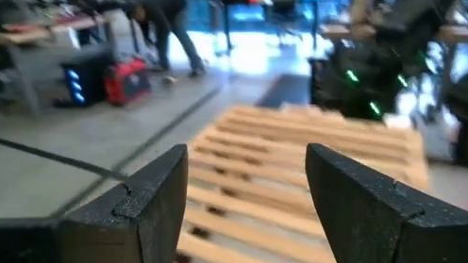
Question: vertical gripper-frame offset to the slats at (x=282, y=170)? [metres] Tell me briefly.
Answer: Just 0.119m down.

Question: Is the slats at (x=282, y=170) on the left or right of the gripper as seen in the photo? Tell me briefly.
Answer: For the slats at (x=282, y=170), it's right.

